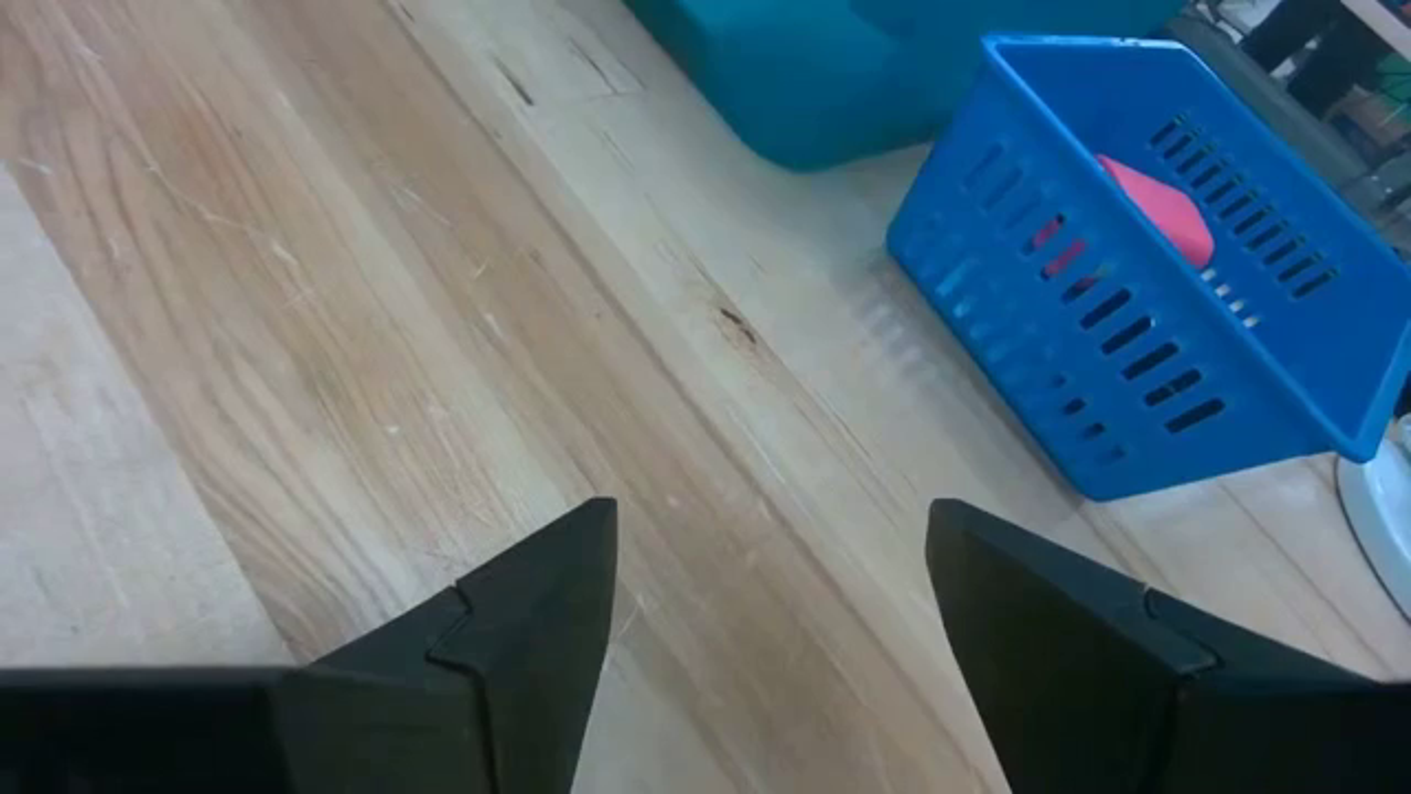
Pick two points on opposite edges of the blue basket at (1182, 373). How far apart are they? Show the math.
Actual span ~ 9.9 cm
Edges: (967, 101), (1316, 451)
Span in pixels = sqrt((1316 - 967)**2 + (451 - 101)**2) = 494 px
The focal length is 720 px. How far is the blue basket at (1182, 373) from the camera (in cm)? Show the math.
Depth = focal length * actual span / span in pixels = 720 * 9.9 / 494 = 14.4 cm
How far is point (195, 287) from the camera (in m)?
0.110
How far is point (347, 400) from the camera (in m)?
0.112
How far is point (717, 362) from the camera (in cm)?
15.2
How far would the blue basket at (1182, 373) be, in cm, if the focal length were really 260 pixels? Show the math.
Depth = focal length * actual span / span in pixels = 260 * 9.9 / 494 = 5.2 cm
